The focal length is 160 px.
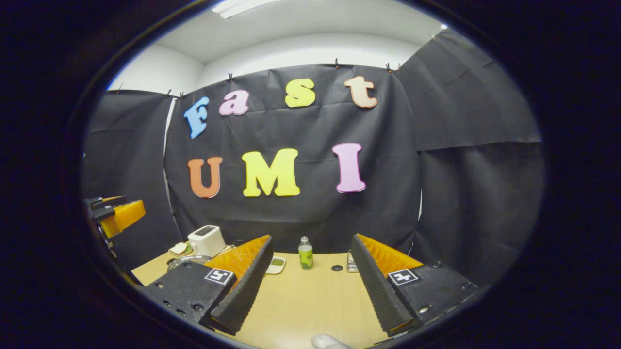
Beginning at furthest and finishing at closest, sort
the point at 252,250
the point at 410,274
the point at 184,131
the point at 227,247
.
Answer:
the point at 184,131 > the point at 227,247 > the point at 252,250 > the point at 410,274

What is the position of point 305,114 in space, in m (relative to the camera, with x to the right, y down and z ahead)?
(-0.038, -0.440, 0.875)

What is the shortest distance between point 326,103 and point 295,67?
0.444 m

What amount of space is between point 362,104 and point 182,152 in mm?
1369

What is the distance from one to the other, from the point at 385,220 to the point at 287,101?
104.9 centimetres

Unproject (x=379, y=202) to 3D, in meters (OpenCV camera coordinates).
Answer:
(0.392, 0.164, 0.848)

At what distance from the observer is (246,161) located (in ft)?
2.906

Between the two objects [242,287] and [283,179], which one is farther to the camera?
[283,179]

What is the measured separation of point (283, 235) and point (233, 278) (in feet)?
2.992

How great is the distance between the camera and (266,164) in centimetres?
90.4

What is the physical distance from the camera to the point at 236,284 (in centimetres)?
6.4

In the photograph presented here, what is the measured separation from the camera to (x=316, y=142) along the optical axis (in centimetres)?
88.2

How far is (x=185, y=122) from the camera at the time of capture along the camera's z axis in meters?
0.901

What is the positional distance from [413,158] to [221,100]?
1.396 metres

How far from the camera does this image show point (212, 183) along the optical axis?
2.923 ft

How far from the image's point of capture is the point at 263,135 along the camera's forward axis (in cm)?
90.7

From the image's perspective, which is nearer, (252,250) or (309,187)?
(252,250)

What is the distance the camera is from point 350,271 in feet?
1.869

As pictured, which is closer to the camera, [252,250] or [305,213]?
[252,250]

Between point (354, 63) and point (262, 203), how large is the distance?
1.300 metres

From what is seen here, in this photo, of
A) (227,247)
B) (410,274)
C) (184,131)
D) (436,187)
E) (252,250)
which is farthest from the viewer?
(184,131)

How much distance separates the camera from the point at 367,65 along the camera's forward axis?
81.7 cm

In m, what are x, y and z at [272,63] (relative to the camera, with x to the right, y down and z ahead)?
(-0.317, -1.035, 0.893)
